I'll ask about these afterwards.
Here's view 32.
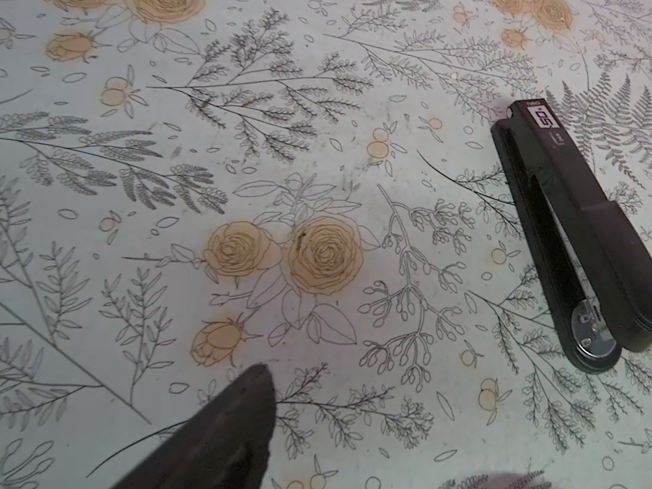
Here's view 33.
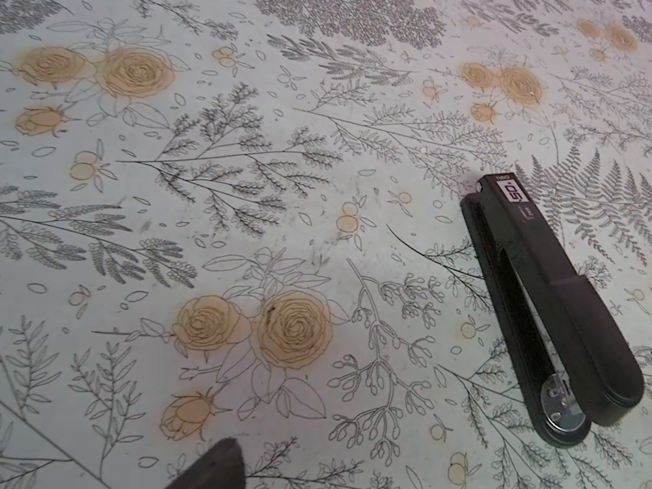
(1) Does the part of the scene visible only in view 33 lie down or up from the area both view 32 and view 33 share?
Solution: up
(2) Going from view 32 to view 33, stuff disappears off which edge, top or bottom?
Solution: bottom
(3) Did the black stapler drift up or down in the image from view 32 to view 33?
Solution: down
